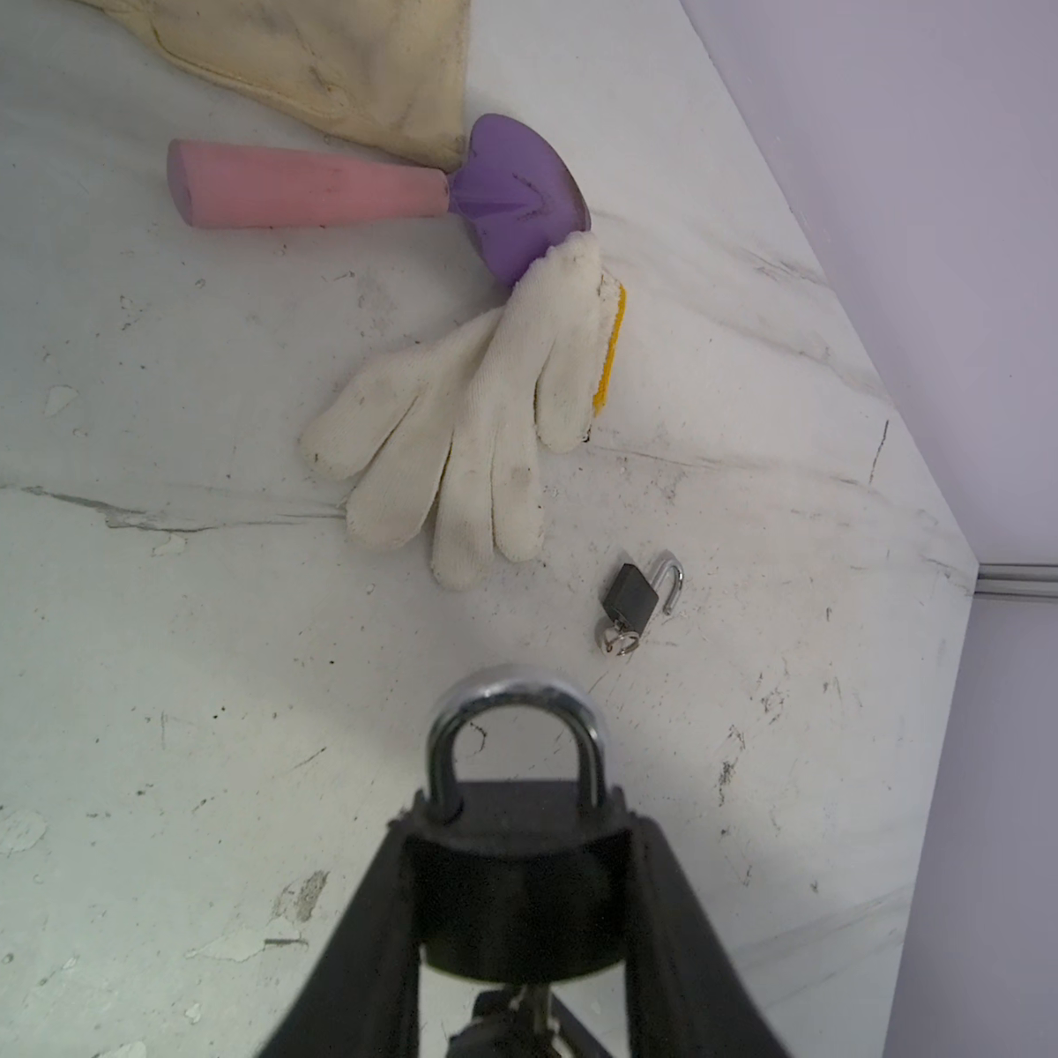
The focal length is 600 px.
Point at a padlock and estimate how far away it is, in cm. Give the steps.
Location: (519, 846)
Opposite edges: (419, 821), (628, 833)
Size in the image = √((628 - 419)² + (833 - 821)²) = 209 px
Real size ≈ 3.1 cm
Distance = focal length × real size / size in the image = 600 × 3.1 / 209 = 8.9 cm
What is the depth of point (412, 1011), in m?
0.085
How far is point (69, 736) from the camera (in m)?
0.196
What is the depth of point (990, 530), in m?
0.679
